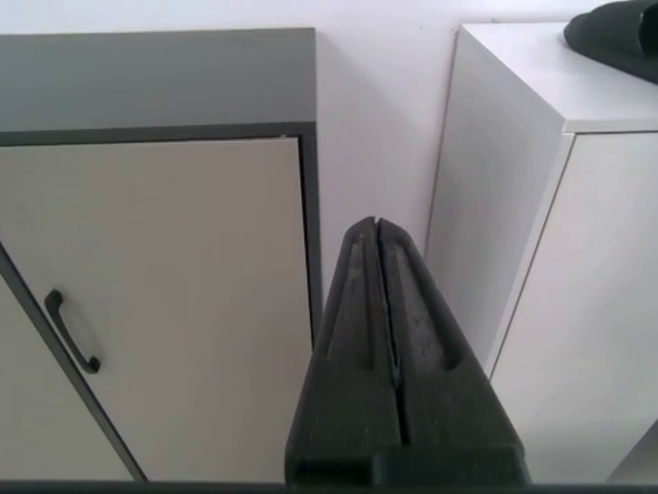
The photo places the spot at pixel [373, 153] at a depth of 56 centimetres.
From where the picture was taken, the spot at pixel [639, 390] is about 44 centimetres away.
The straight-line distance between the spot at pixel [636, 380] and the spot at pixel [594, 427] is 8 centimetres.
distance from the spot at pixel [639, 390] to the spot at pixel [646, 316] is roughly 11 centimetres
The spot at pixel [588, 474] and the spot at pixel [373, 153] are 50 centimetres apart.
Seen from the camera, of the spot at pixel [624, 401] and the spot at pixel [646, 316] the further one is the spot at pixel [624, 401].
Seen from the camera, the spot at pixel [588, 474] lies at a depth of 56 centimetres.
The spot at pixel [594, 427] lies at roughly 48 centimetres from the camera.
